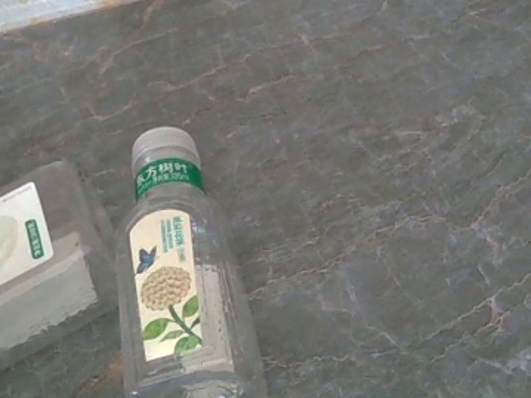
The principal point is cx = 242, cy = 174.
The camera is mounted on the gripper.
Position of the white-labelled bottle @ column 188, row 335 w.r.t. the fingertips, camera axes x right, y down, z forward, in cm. (-2.4, 3.4, 15.6)
